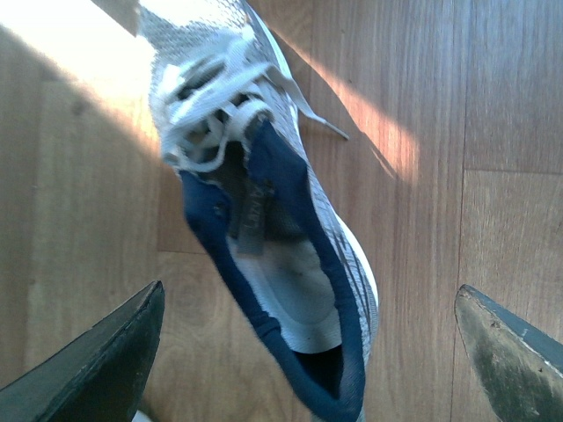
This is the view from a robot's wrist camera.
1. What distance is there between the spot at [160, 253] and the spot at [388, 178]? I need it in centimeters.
17.5 cm
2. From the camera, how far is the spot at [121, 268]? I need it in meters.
0.267 m
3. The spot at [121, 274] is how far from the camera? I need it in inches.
10.5 in
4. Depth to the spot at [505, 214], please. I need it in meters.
0.234 m
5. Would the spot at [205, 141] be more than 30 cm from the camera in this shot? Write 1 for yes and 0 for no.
0
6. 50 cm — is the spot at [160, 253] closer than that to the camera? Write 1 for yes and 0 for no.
1
